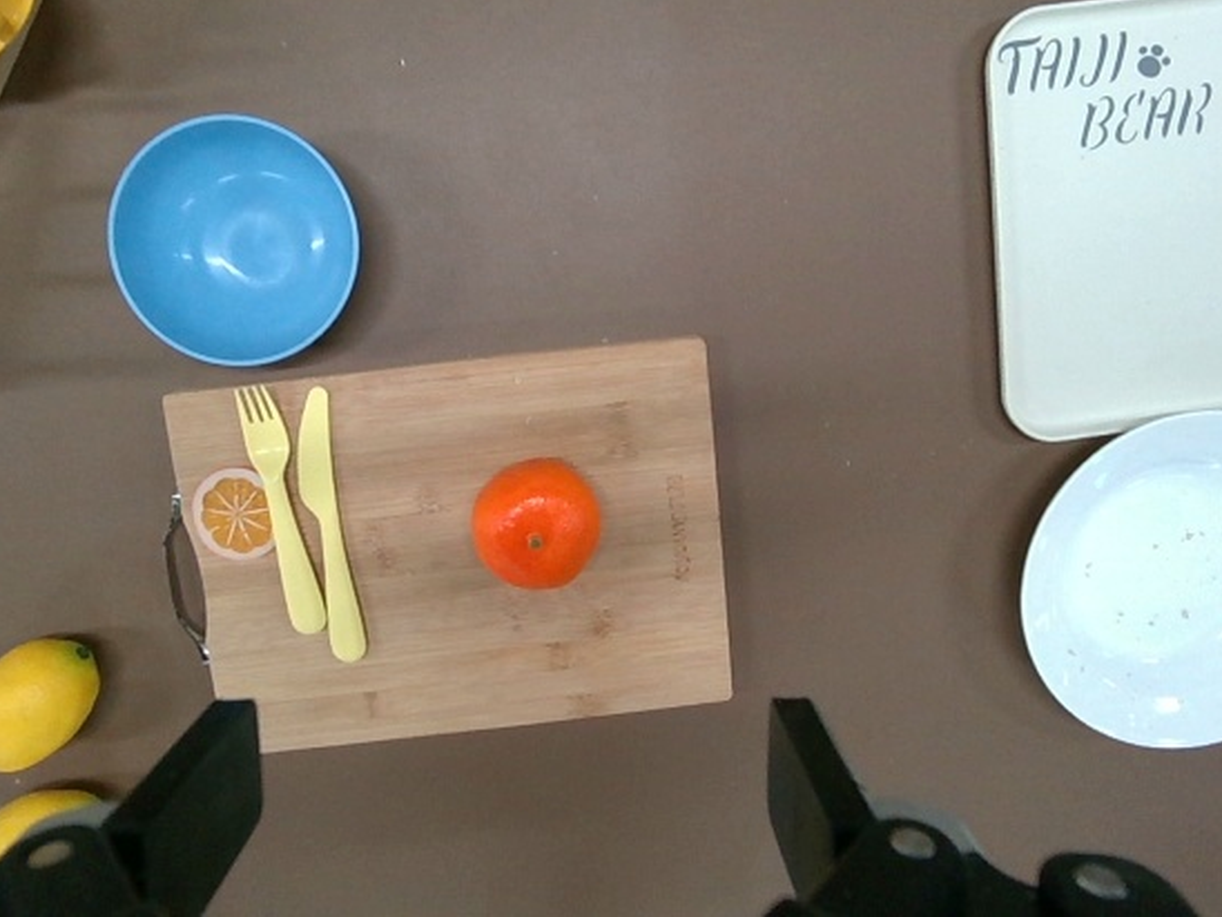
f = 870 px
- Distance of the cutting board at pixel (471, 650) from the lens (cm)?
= 54.6
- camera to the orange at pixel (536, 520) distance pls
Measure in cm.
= 47.6
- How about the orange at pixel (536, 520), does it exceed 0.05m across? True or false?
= true
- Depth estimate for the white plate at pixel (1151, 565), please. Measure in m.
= 0.568
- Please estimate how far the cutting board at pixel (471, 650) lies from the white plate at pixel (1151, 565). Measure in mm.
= 451
